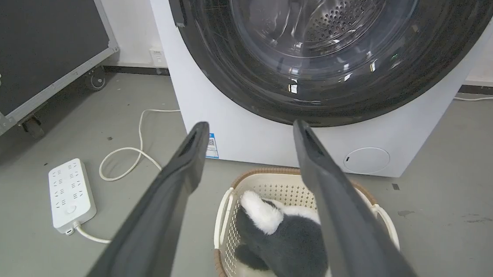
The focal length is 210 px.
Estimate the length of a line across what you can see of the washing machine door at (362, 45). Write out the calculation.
Real span ≈ 47.0 cm
Edge pixels: (186, 45), (472, 45)
Span in pixels = 472 - 186 = 286 px
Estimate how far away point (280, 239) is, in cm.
39.4
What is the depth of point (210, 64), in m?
0.41
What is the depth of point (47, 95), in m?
0.76
